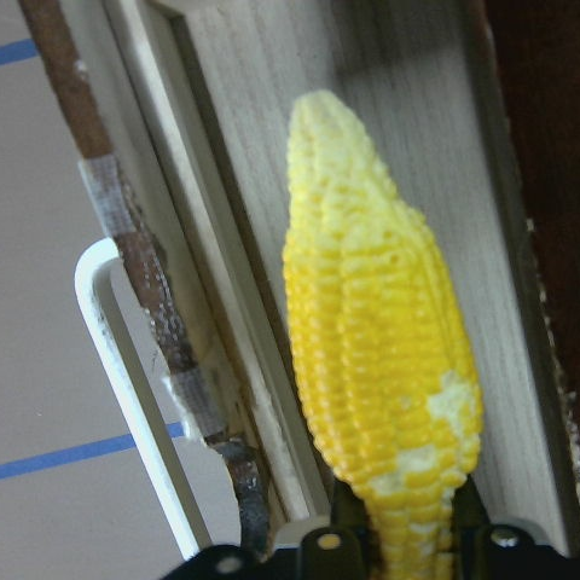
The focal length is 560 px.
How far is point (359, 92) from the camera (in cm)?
19.4
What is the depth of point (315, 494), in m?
0.204
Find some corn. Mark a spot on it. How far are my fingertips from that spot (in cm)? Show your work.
Where the fingertips would meet: at (399, 493), depth ≈ 16.0 cm
Corn: at (383, 363), depth ≈ 12.2 cm
Forward = object depth - fingertip depth = 12.2 - 16.0 = -3.8 cm
Right of the fingertips ≈ -0.6 cm
Down from the fingertips ≈ -4.2 cm
Total distance = sqrt(forward^2 + right^2 + down^2) = sqrt((-3.8)^2 + (-0.6)^2 + (-4.2)^2) = 5.7 cm
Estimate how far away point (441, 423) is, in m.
0.124
